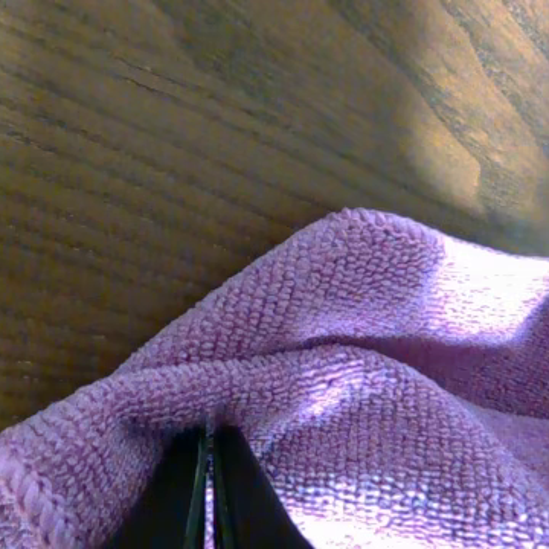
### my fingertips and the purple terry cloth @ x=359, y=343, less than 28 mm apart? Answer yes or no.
no

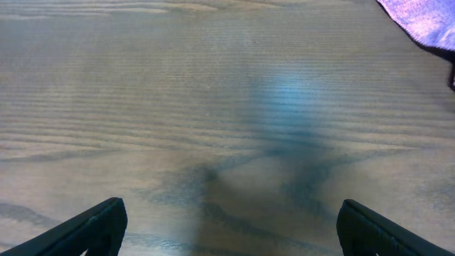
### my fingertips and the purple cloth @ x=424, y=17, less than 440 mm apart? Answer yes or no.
yes

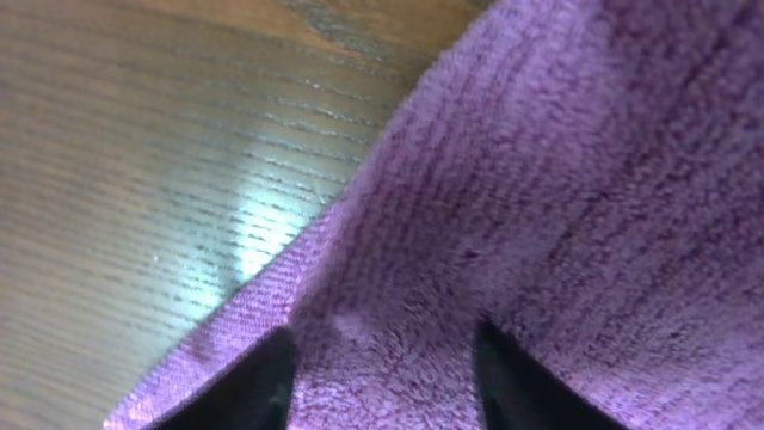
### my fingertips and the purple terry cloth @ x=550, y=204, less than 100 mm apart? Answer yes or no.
yes

